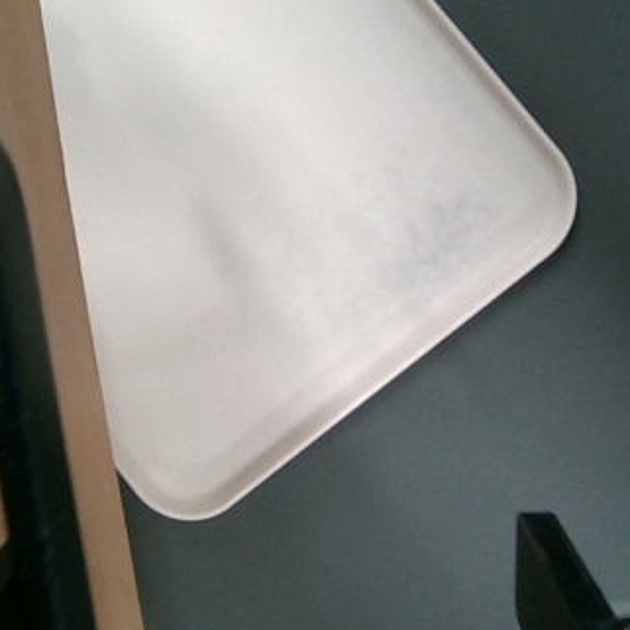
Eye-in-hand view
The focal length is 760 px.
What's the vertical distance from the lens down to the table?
14.6 in
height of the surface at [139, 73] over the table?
0.0 in
